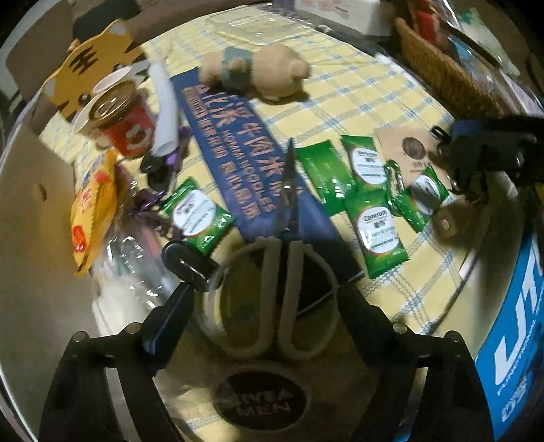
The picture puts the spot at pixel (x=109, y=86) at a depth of 13.5 cm.
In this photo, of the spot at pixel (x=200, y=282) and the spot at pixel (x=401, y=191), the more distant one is the spot at pixel (x=401, y=191).
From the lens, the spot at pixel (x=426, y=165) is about 14.4 cm away.
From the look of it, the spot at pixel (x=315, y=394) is 9.9 cm from the camera.
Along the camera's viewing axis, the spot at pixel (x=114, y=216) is 11.0 cm out.
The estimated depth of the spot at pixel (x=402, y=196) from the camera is 13.6 cm.
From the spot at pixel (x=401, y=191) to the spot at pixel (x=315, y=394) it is 15.3 cm.
